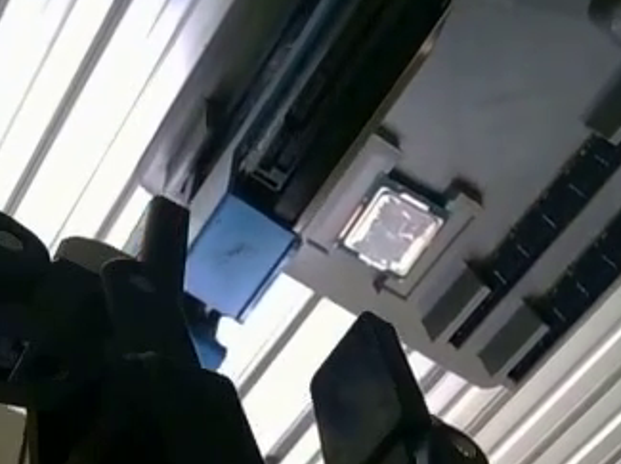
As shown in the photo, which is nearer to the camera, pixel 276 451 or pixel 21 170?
pixel 21 170

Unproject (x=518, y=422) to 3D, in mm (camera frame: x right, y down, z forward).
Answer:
(109, 101, 400)

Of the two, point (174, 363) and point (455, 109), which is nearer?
point (174, 363)

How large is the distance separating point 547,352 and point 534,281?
0.110 feet

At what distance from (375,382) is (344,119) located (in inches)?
2.47

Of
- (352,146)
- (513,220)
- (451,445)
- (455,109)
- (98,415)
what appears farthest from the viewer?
(513,220)

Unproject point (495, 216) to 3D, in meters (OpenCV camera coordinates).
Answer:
(0.081, -0.006, 0.344)

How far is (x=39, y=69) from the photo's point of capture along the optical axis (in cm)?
30.5

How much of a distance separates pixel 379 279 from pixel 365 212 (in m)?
0.036

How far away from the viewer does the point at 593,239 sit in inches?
13.89

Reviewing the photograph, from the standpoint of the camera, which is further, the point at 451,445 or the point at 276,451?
the point at 276,451

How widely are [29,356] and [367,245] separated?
24.3cm

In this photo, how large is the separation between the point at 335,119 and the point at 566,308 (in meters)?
0.216

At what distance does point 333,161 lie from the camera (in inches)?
6.83

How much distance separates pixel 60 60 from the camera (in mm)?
305

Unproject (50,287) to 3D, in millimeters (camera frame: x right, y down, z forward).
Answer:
(-37, 8, 103)

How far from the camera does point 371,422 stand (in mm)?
130

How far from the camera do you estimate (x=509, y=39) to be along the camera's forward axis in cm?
31.8

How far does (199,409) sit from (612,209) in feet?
0.988

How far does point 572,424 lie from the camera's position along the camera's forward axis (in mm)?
404

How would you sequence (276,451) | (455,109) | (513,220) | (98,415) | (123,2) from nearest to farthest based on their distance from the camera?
1. (98,415)
2. (123,2)
3. (455,109)
4. (513,220)
5. (276,451)

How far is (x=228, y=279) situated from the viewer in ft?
0.580

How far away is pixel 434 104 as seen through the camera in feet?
1.060
